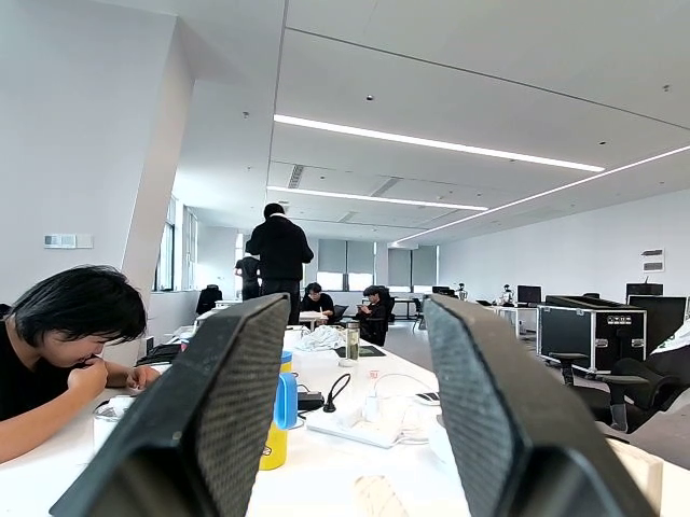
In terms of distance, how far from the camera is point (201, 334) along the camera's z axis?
2.75 inches

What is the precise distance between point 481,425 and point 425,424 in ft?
2.624

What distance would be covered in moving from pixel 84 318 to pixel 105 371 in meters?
0.164

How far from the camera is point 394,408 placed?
2.907 feet

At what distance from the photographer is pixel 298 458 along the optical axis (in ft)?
2.112

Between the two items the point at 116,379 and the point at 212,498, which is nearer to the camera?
the point at 212,498

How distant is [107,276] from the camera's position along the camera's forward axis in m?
0.848

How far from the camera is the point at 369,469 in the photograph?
608 mm

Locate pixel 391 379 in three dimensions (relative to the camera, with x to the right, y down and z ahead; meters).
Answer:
(0.143, 0.351, 1.175)

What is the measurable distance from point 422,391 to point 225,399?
41.16 inches

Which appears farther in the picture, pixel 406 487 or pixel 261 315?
pixel 406 487

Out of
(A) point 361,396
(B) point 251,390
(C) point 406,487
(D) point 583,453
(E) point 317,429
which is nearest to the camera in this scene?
(D) point 583,453

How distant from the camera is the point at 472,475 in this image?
0.067 meters

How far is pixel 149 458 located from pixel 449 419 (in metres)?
0.062

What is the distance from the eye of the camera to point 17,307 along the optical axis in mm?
762

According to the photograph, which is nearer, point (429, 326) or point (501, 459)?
point (501, 459)

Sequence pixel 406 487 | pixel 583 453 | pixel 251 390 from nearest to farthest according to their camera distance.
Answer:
pixel 583 453
pixel 251 390
pixel 406 487

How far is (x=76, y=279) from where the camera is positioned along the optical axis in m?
0.804

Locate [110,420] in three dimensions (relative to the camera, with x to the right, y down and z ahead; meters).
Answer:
(-0.306, 0.175, 0.414)

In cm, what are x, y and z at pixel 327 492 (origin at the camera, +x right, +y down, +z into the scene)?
(-4.1, 34.3, 53.4)

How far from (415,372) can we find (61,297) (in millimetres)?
1112

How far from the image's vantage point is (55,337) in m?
0.774

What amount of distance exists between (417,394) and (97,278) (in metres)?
0.921
